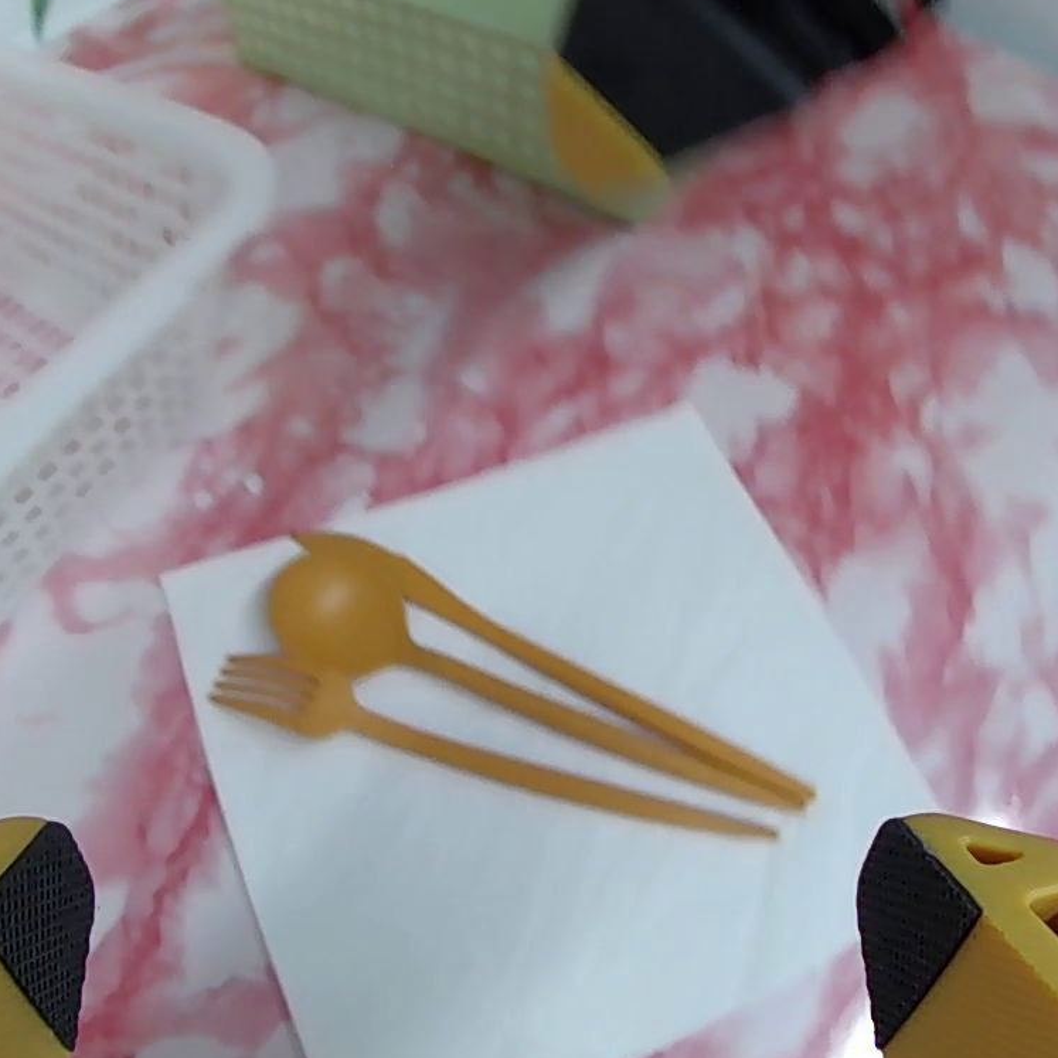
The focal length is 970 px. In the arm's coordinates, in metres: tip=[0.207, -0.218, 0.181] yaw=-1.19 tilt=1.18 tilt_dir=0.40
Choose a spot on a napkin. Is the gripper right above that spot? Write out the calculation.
Napkin: pixel (470, 943)
Where the gripper would land: (461, 996)
Offset right in the picture ≈ 0.003 m
Offset up in the picture ≈ 0.016 m
Picture right, in the arm's axes = (cos(yaw), sin(yaw)) = (cos(-1.19), sin(-1.19)) = (0.372, -0.928)
Picture up, in the arm's axes = (-sin(yaw), cos(yaw)) = (0.928, 0.372)
Move = offset right · picture right + offset up · picture up = 0.003 · (0.372, -0.928) + 0.016 · (0.928, 0.372) = (0.016, 0.003) m
New position = tip + move = (0.207, -0.218) + (0.016, 0.003) = (0.223, -0.215) m
Length of the move = √(0.016² + 0.003²) = 0.016 m
Lined up (within 0.02 m)? 0.016 < 0.02, so yes
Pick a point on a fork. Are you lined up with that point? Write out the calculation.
Fork: pixel (306, 703)
Where the gripper would land: (461, 996)
Offset right in the picture ≈ -0.042 m
Offset up in the picture ≈ 0.087 m
Picture right, in the arm's axes = (cos(yaw), sin(yaw)) = (cos(-1.19), sin(-1.19)) = (0.372, -0.928)
Picture up, in the arm's axes = (-sin(yaw), cos(yaw)) = (0.928, 0.372)
Move = offset right · picture right + offset up · picture up = -0.042 · (0.372, -0.928) + 0.087 · (0.928, 0.372) = (0.065, 0.071) m
New position = tip + move = (0.207, -0.218) + (0.065, 0.071) = (0.272, -0.147) m
Length of the move = √(0.065² + 0.071²) = 0.096 m
Lined up (within 0.02 m)? 0.096 ≥ 0.02, so no
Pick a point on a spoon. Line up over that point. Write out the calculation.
Spoon: pixel (332, 612)
Where the gripper would land: (461, 996)
Offset right in the picture ≈ -0.035 m
Offset up in the picture ≈ 0.114 m
Picture right, in the arm's axes = (cos(yaw), sin(yaw)) = (cos(-1.19), sin(-1.19)) = (0.372, -0.928)
Picture up, in the arm's axes = (-sin(yaw), cos(yaw)) = (0.928, 0.372)
Move = offset right · picture right + offset up · picture up = -0.035 · (0.372, -0.928) + 0.114 · (0.928, 0.372) = (0.093, 0.075) m
New position = tip + move = (0.207, -0.218) + (0.093, 0.075) = (0.300, -0.143) m
Length of the move = √(0.093² + 0.075²) = 0.119 m
Lined up before the move (within 0.02 m)? 0.119 ≥ 0.02, so no
